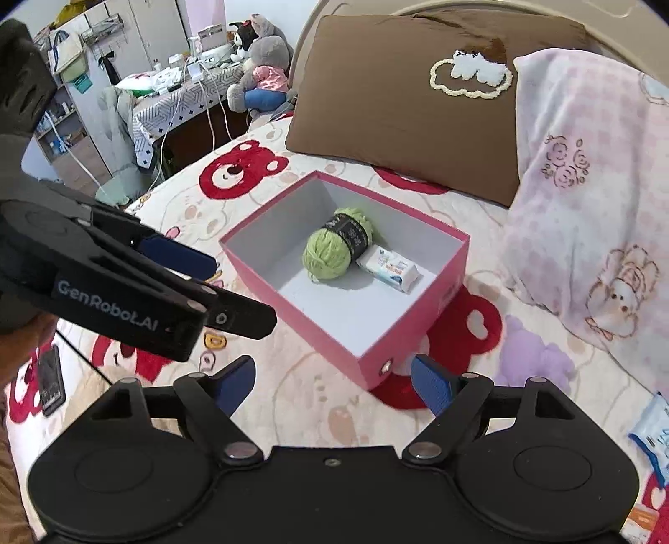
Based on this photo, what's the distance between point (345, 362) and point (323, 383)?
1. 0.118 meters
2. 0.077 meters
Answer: 2.
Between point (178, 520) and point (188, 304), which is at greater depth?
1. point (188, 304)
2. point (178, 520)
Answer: 1.
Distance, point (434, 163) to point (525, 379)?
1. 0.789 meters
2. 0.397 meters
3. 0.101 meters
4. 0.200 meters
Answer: 2.
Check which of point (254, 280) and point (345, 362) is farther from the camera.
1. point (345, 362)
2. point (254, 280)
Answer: 2.
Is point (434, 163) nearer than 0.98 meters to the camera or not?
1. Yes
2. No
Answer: 1.
